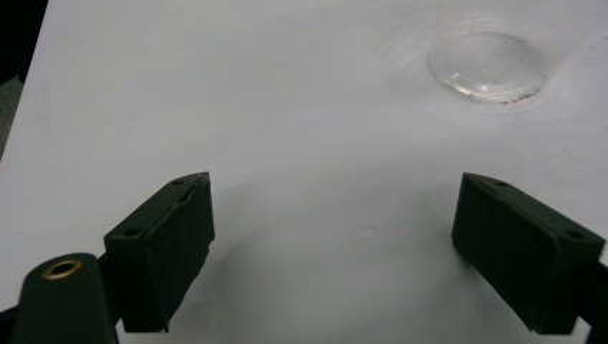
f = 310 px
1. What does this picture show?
A robot gripper's two black fingers are over a white surface, with a clear round object near the top right.
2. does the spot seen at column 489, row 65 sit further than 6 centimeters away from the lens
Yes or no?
Yes
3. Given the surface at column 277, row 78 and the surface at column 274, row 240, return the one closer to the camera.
The surface at column 274, row 240
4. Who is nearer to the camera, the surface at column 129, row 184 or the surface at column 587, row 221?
The surface at column 587, row 221
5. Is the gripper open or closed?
The gripper is open.
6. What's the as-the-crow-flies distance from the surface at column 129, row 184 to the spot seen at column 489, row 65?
About 16.6 centimeters
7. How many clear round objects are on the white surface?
Just one.
